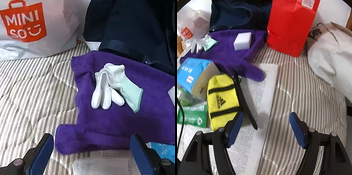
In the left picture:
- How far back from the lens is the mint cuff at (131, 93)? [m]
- 0.270 meters
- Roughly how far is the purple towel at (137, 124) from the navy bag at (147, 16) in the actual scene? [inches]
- 11.2 inches
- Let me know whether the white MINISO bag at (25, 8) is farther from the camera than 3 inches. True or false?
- true
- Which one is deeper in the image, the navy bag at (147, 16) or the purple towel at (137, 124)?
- the navy bag
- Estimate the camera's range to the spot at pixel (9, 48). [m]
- 0.271 meters
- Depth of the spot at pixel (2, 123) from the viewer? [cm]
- 19.7 centimeters
